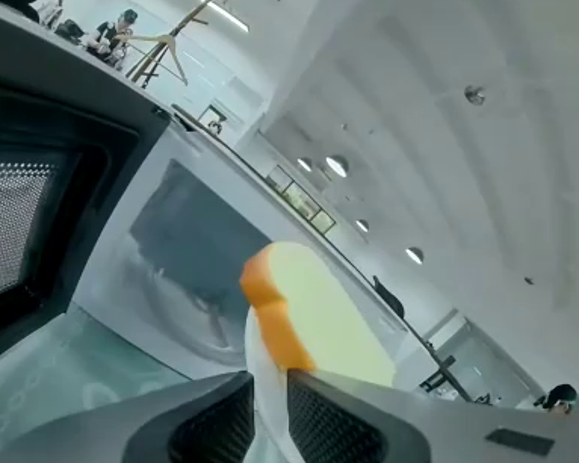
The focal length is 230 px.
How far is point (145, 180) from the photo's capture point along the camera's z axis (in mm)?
181

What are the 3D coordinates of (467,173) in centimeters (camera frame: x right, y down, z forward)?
(265.0, -92.3, 299.4)

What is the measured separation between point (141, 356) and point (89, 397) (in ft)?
0.291

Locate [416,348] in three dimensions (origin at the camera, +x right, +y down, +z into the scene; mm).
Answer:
(161, 140, 244)

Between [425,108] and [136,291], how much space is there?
3716 millimetres

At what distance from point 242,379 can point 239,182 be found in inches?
5.92

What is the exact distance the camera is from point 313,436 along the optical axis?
0.077 m

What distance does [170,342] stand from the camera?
0.238 meters

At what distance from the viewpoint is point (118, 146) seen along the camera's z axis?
0.133 metres

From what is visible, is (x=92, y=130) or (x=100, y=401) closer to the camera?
(x=92, y=130)

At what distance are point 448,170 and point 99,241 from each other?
4.222m

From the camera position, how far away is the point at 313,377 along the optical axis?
0.293 ft

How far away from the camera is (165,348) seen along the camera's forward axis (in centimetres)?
23.5

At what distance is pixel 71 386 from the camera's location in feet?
0.456

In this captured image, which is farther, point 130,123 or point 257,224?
point 257,224

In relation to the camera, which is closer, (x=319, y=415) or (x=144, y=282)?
(x=319, y=415)

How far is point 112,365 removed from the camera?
0.194m

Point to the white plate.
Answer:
(268, 403)
